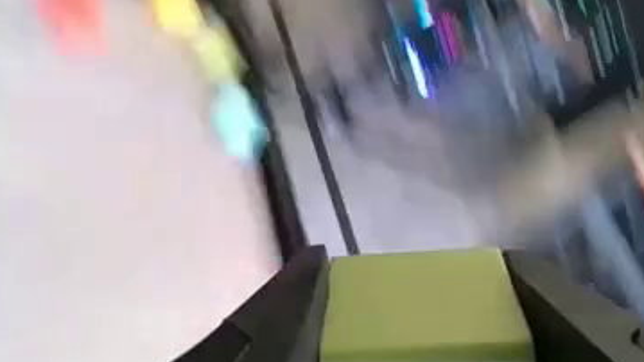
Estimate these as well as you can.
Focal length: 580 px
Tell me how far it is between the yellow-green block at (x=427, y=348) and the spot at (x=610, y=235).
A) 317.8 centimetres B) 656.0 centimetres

A) 317.8 centimetres

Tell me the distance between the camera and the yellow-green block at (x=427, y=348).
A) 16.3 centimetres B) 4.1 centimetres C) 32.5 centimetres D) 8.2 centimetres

D) 8.2 centimetres

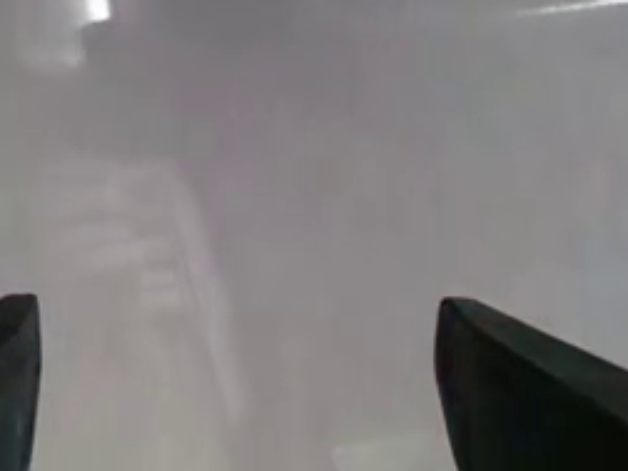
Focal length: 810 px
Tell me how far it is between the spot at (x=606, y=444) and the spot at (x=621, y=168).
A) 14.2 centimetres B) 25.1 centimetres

B) 25.1 centimetres

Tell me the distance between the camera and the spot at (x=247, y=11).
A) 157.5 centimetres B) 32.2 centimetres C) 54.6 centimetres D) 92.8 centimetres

B) 32.2 centimetres

